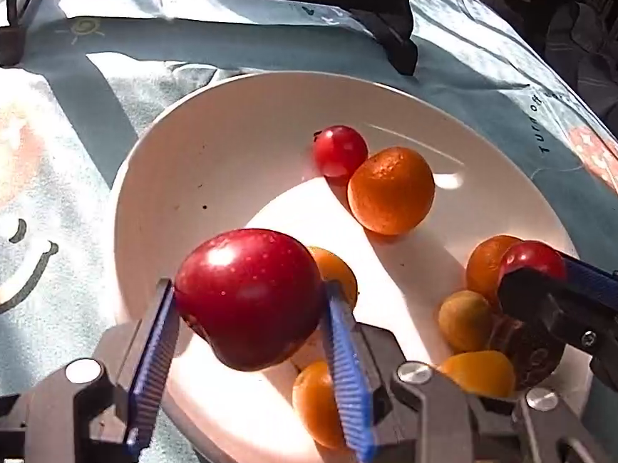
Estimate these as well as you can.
### Looking at the picture, what's the actual width of the large red fruit located at (249,290) (inches)?
The breadth of the large red fruit located at (249,290) is about 1.4 in.

### Which one is deeper in the image, the white plate located at (225,161) or the large red fruit located at (249,290)?
Given the large red fruit located at (249,290) and the white plate located at (225,161), the farther one from the lens is the white plate.

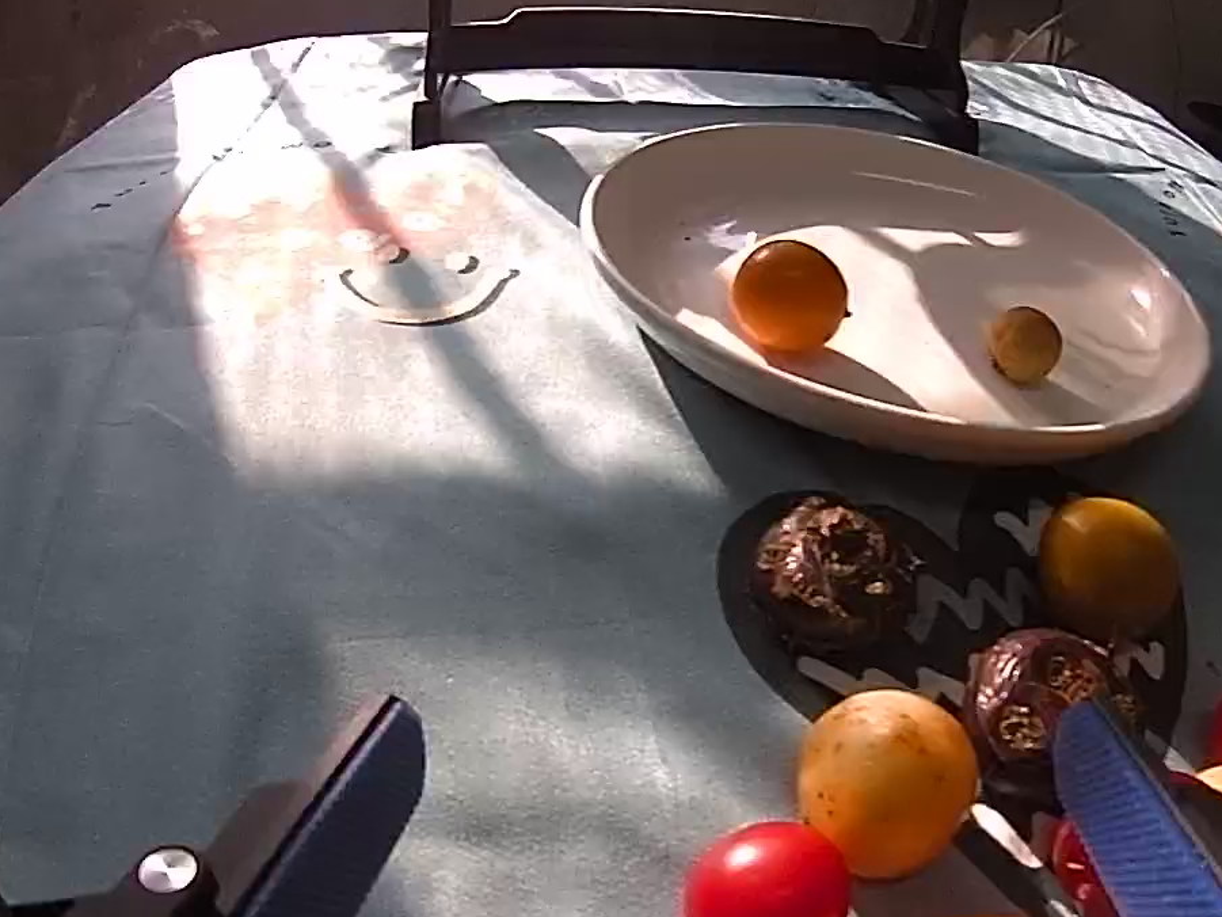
### Looking at the picture, what's the actual width of the small orange fruit located at (785,295) (inches)?
The breadth of the small orange fruit located at (785,295) is about 1.6 in.

### Which one is deeper in the image, the small orange fruit located at (785,295) or the white plate located at (936,240)?
Given the white plate located at (936,240) and the small orange fruit located at (785,295), the farther one from the lens is the white plate.

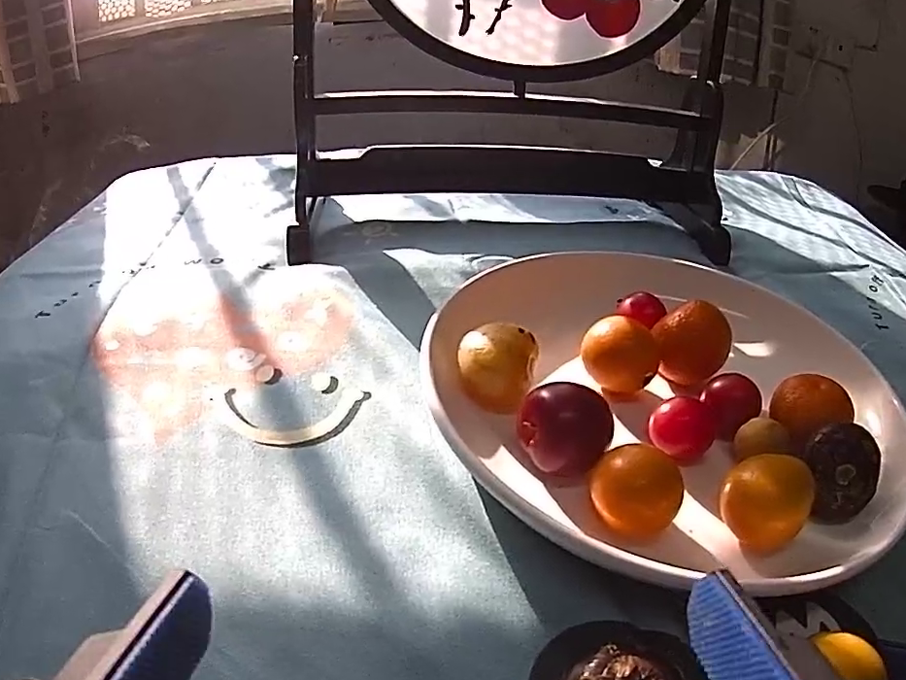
### Looking at the picture, what's the actual width of the yellow-green fruit located at (498,355) (inches)?
The breadth of the yellow-green fruit located at (498,355) is about 1.4 in.

### Which one is deeper in the image, the white plate located at (557,293) or the dark brown fruit located at (844,456)?
Given the dark brown fruit located at (844,456) and the white plate located at (557,293), the farther one from the lens is the white plate.

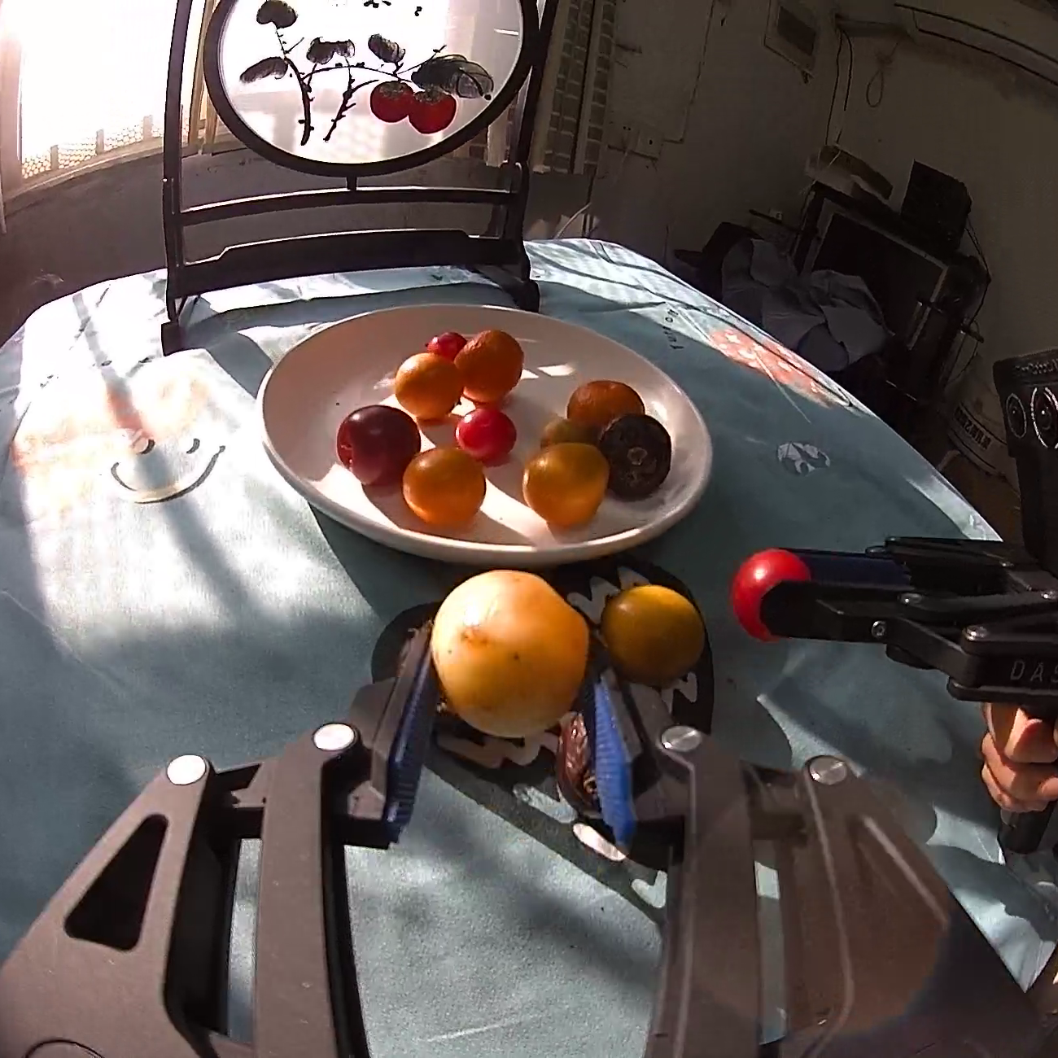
### Which one is deeper in the image, the yellow-green fruit located at (512,644) or the dark brown fruit located at (634,442)?
Given the dark brown fruit located at (634,442) and the yellow-green fruit located at (512,644), the farther one from the lens is the dark brown fruit.

